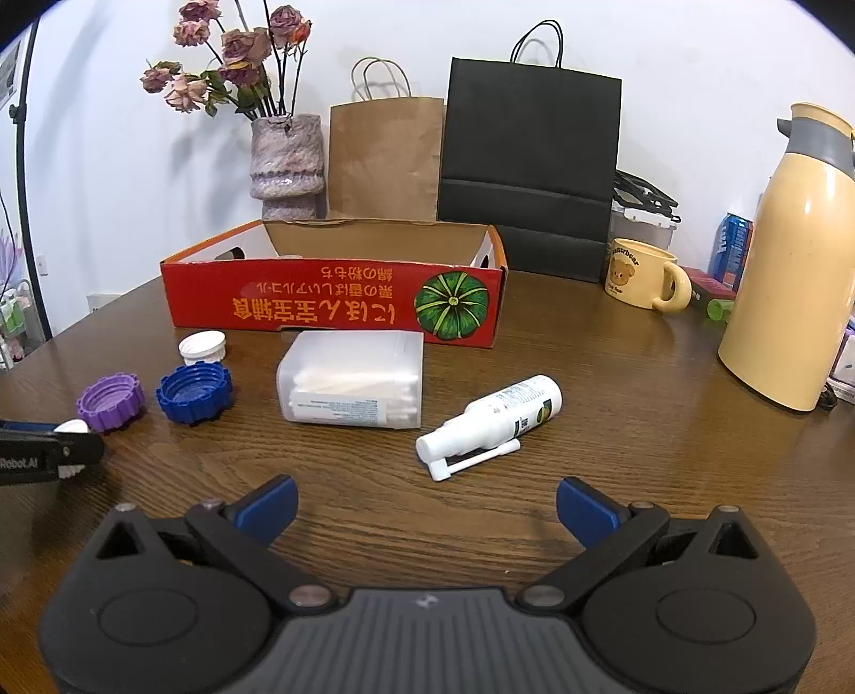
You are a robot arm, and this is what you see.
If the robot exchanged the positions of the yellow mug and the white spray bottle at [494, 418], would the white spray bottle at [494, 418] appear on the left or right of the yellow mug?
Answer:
Right.
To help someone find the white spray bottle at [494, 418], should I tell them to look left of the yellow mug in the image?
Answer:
Yes.
